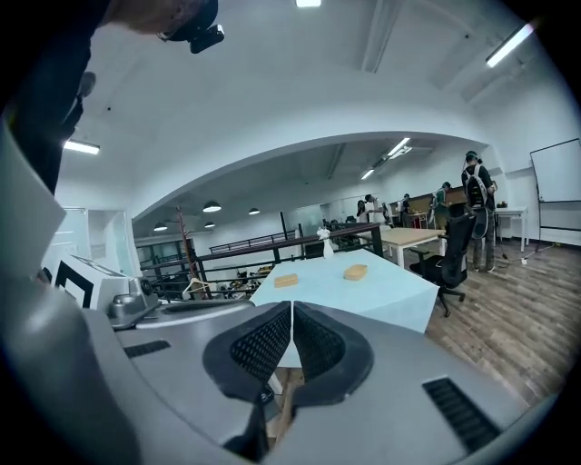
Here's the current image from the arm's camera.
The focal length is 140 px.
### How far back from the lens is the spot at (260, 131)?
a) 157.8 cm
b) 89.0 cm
a

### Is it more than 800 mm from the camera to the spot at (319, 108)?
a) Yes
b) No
a

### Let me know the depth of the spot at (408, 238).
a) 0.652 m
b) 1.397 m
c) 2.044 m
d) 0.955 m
b

